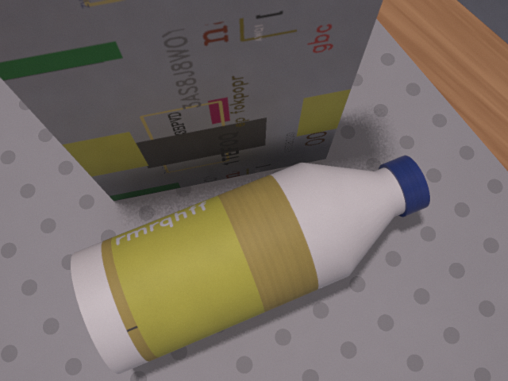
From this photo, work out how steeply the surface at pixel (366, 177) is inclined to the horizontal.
around 41 degrees
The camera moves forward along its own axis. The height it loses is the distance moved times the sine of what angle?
around 73 degrees
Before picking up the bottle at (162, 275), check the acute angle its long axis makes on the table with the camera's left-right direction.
around 23 degrees
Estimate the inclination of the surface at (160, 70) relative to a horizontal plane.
around 90 degrees
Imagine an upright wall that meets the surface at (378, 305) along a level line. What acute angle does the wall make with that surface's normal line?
around 0 degrees
